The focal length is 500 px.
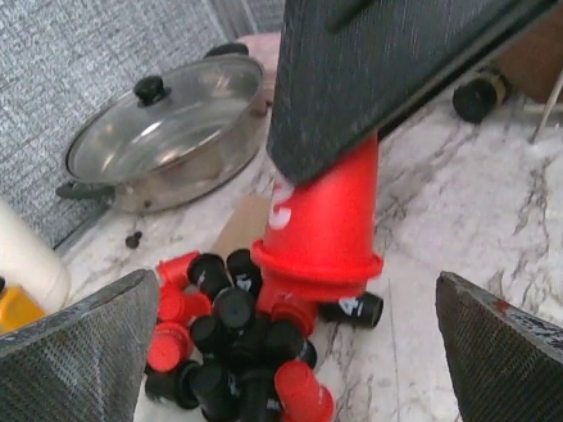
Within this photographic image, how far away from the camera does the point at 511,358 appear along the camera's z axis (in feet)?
0.305

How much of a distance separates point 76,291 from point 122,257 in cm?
6.0

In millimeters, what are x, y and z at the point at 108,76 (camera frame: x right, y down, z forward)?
(-244, -190, 719)

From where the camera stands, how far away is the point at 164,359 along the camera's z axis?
0.370 meters

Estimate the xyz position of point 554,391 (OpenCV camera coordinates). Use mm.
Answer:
(43, 29, 77)

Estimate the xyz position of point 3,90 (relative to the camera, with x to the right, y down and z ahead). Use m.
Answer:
(-0.336, -0.145, 0.618)

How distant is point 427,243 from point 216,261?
7.39 inches

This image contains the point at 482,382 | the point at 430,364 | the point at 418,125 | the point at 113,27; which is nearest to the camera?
the point at 482,382

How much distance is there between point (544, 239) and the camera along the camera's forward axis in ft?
1.245

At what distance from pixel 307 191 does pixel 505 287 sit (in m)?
0.290

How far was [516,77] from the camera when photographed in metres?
0.461

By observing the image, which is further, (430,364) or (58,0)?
(58,0)

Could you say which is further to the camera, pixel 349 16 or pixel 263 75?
pixel 263 75

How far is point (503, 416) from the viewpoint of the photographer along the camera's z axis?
0.316ft

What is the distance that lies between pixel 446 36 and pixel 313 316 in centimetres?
30.2

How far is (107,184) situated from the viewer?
21.32 inches

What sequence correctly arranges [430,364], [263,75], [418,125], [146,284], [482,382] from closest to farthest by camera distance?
[482,382], [146,284], [430,364], [418,125], [263,75]

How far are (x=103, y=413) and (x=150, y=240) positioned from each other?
0.477 meters

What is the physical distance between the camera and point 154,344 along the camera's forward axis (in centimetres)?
37.5

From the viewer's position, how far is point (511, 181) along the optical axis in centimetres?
43.7

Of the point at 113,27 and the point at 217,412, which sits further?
the point at 113,27

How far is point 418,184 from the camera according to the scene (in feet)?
1.552

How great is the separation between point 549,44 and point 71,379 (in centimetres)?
45.7
